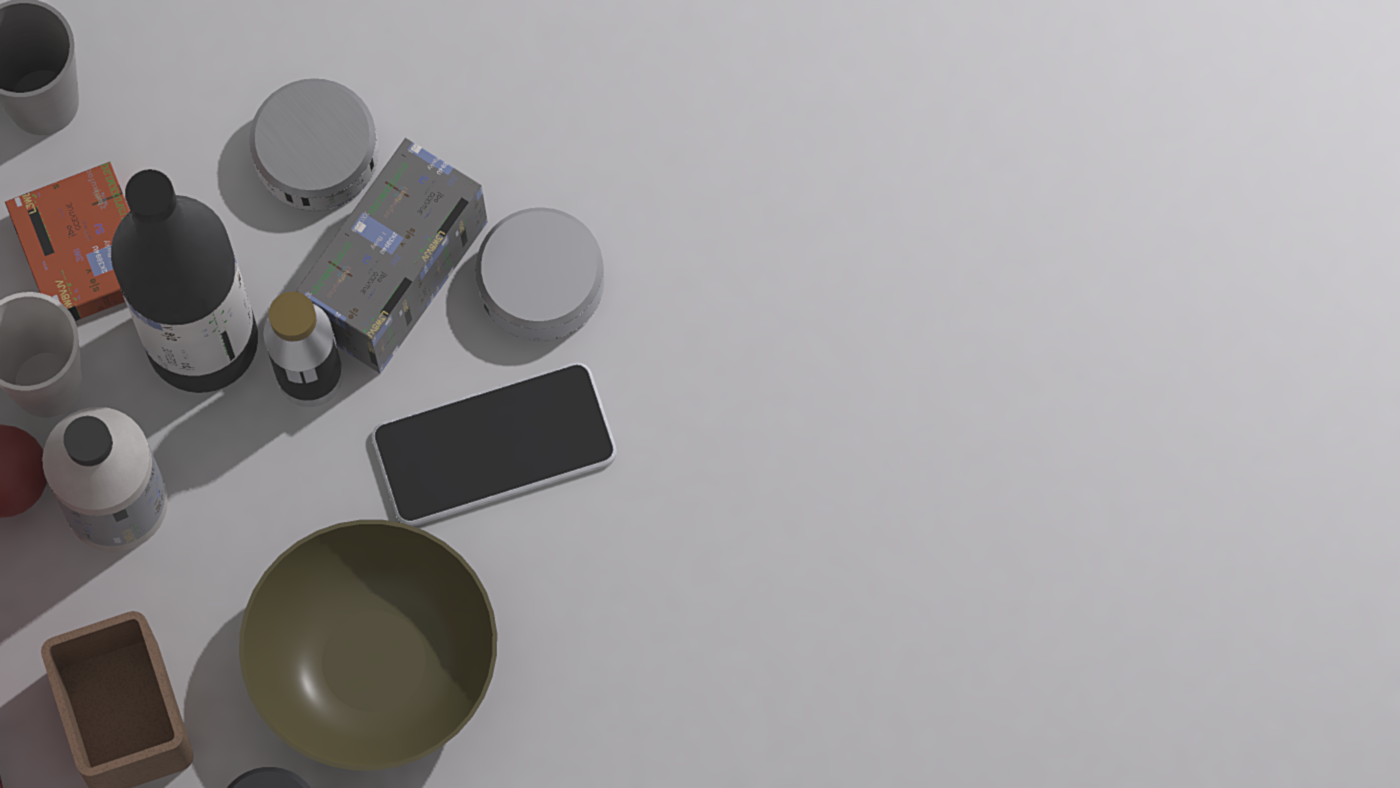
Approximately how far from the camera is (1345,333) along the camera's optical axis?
11.248 feet

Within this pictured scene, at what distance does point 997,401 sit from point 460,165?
0.397 meters

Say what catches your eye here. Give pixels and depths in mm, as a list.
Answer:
- bowl (368, 644): 3372 mm

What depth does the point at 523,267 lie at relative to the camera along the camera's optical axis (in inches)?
134.38

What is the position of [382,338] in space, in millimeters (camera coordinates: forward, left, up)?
(3379, 209, 37)

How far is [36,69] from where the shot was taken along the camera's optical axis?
3.489 metres

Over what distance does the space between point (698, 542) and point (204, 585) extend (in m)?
0.327

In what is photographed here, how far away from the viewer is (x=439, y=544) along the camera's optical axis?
334.3 centimetres

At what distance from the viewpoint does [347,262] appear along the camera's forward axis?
3.371 meters

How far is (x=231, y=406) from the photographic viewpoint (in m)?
3.425

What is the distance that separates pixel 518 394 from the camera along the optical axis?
3416 mm

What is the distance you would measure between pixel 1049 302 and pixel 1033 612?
214mm

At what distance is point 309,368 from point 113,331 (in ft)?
0.562

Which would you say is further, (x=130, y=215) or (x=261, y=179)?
(x=261, y=179)

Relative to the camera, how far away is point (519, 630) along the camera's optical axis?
132.98 inches

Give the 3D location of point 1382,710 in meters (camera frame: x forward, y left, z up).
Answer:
(3.354, -0.446, -0.207)
